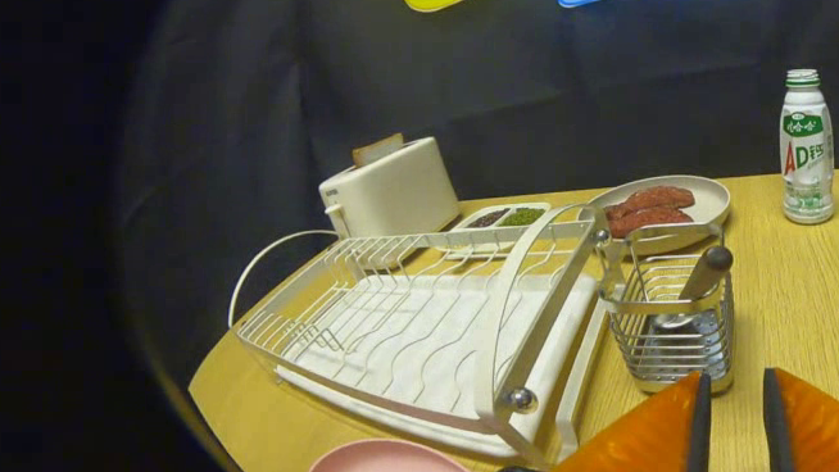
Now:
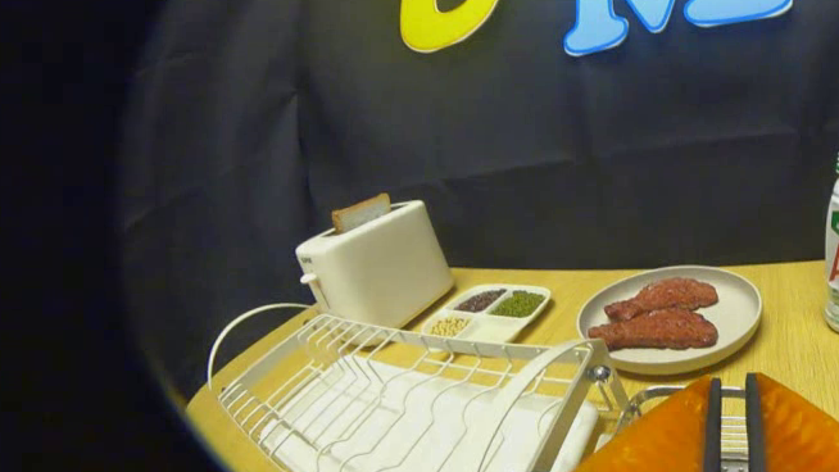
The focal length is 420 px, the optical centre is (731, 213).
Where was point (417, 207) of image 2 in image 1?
[428, 142]
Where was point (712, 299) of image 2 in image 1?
[689, 201]
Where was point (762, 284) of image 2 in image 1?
[731, 186]
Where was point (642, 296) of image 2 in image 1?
[630, 201]
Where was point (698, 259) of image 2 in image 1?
[676, 172]
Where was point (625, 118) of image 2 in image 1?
[613, 58]
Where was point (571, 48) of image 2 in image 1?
[564, 1]
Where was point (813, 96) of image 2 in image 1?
[774, 37]
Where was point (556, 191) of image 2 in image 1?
[551, 125]
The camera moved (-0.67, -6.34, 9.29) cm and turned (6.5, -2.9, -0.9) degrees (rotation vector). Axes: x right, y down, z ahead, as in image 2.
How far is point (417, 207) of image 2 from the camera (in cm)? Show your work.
In image 1: (428, 142)
Lens distortion: too large to triangulate
Depth by eye ≈ 47.3 cm
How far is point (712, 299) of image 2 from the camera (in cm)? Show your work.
In image 1: (689, 201)
Lens distortion: too large to triangulate
Depth by eye ≈ 45.0 cm
